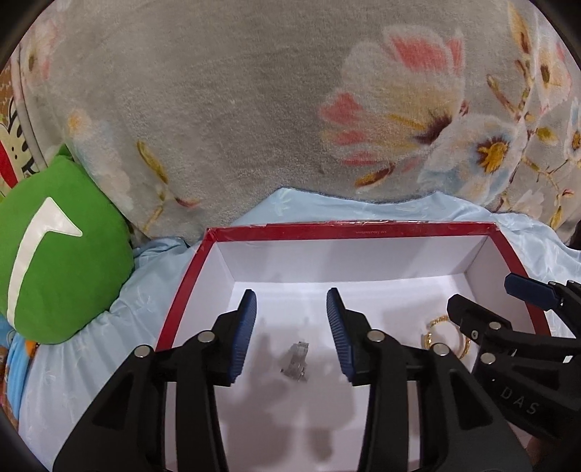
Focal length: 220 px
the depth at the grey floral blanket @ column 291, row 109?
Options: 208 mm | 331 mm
208 mm
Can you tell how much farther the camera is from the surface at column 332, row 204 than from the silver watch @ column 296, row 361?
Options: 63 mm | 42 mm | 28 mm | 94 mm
94 mm
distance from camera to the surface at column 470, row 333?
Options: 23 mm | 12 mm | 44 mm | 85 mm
85 mm
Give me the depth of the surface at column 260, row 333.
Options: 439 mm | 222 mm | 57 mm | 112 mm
222 mm
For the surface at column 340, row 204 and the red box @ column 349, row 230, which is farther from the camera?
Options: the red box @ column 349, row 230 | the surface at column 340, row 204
the surface at column 340, row 204
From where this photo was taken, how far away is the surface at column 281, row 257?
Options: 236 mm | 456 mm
236 mm
